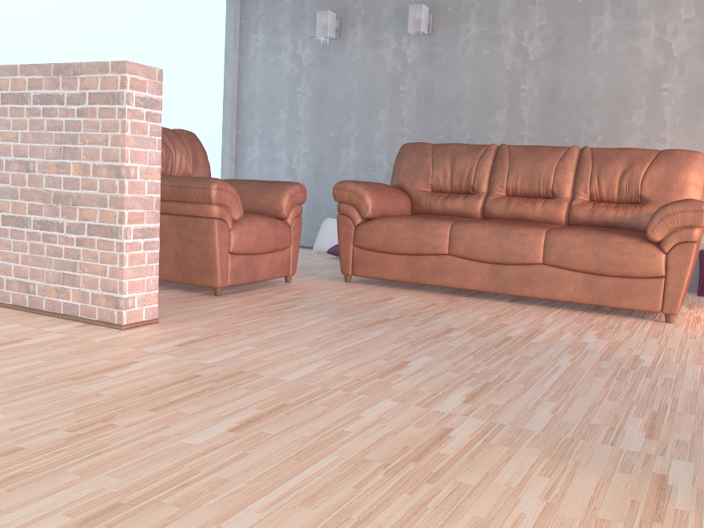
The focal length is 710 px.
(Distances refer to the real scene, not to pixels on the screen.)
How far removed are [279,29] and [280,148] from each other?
1102 mm

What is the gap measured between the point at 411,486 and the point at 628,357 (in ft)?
5.49

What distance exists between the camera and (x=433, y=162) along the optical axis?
4.98 metres

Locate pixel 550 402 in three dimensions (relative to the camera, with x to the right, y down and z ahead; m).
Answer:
(0.62, 0.43, 2.18)

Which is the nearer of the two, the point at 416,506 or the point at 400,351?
the point at 416,506

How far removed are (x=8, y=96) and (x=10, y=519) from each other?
2306 mm

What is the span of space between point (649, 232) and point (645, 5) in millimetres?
2381

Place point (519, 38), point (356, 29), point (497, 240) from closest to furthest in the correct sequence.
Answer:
point (497, 240)
point (519, 38)
point (356, 29)

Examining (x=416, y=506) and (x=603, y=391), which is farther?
(x=603, y=391)

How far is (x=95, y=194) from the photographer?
288 centimetres

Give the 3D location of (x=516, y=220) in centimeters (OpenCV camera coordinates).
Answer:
(104, -27, 448)

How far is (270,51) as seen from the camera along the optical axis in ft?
22.1

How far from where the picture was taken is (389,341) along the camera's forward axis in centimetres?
291

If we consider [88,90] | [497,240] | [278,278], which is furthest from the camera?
[278,278]

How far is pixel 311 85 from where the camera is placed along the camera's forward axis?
21.5 ft

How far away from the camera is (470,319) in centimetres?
349

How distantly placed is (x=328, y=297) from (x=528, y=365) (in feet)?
5.04

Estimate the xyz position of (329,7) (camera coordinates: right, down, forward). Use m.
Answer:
(-0.20, -2.26, 6.27)

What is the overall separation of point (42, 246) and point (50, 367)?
3.10 feet

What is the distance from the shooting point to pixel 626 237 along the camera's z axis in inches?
149

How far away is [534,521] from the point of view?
1.38 m

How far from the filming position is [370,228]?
4.42 meters

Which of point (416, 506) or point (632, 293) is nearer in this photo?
point (416, 506)
